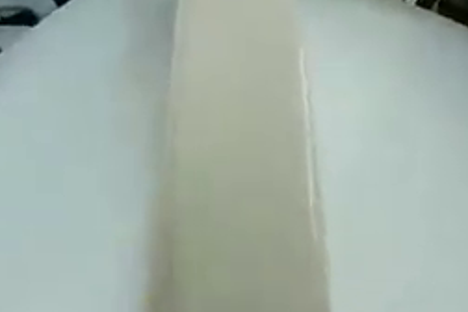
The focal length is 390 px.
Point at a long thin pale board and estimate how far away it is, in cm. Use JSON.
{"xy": [242, 292], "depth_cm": 12.2}
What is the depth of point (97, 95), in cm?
23.2
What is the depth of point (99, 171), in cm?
19.4
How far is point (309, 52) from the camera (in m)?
0.300
